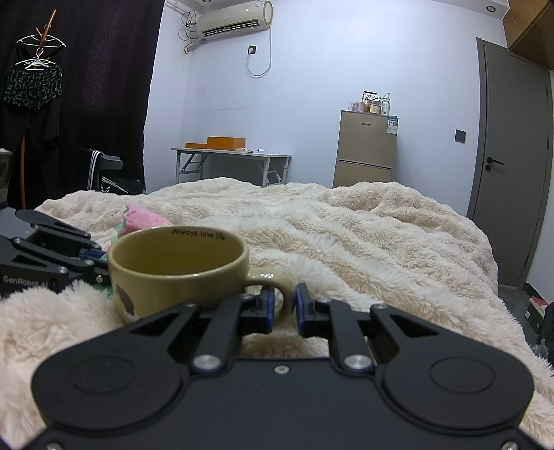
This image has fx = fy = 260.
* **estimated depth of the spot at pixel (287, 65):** 1.96 m
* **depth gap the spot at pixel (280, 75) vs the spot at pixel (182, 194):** 0.89 m
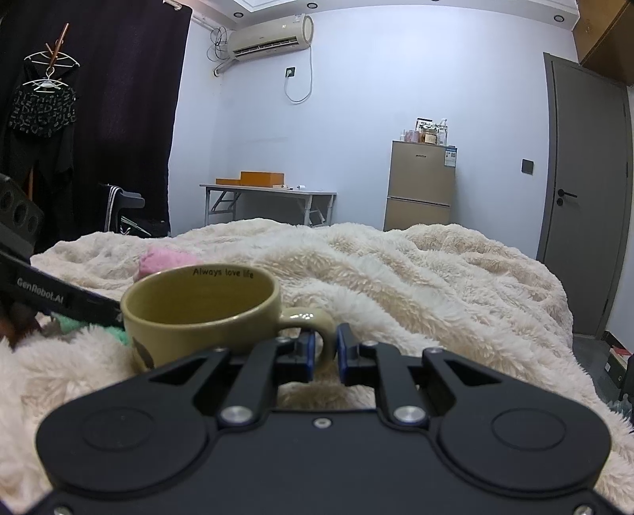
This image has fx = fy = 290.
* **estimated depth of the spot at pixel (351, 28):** 1.85 m
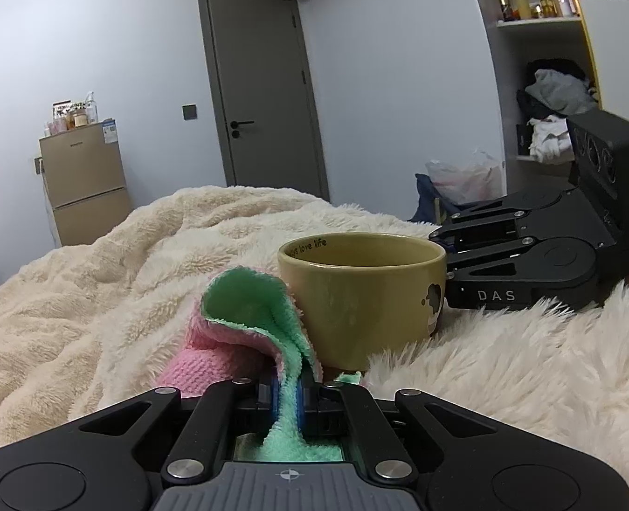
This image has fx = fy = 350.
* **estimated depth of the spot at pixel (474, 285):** 0.17 m
